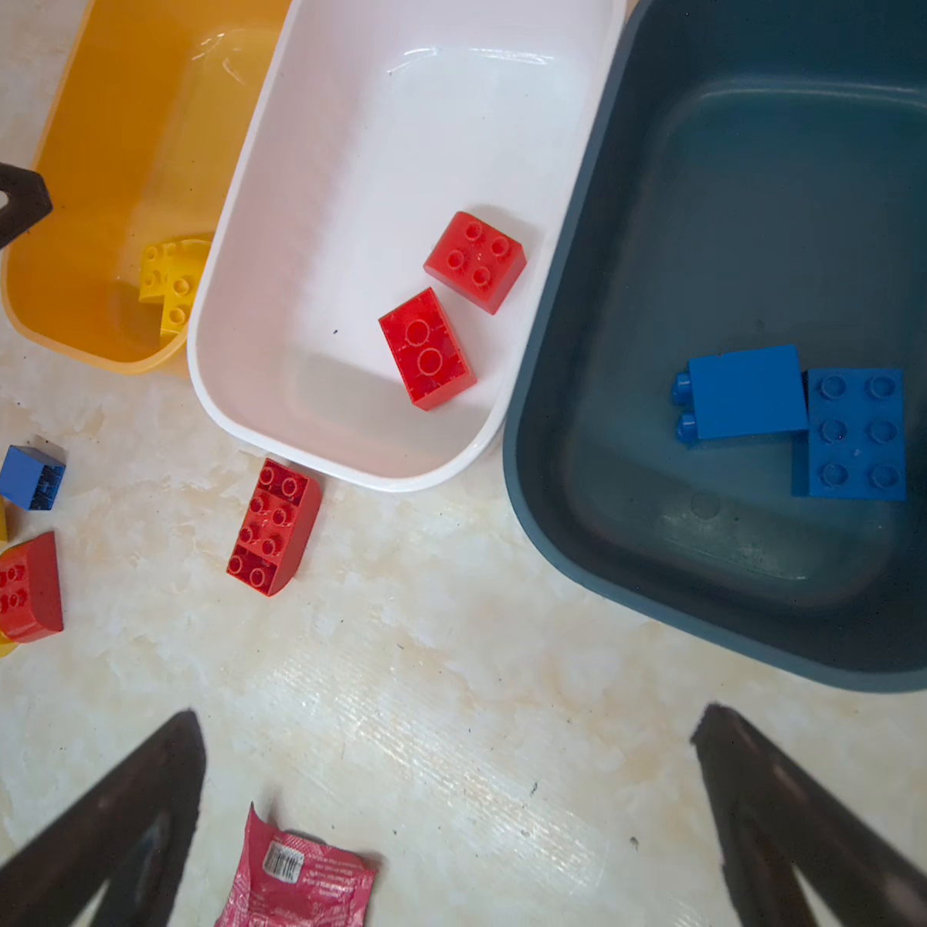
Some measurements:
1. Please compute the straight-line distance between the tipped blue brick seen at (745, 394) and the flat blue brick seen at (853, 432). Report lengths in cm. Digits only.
4.3
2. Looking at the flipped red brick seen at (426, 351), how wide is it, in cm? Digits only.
3.3
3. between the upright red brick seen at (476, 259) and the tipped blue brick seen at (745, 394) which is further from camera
upright red brick
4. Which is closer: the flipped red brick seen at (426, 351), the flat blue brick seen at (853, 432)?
flat blue brick
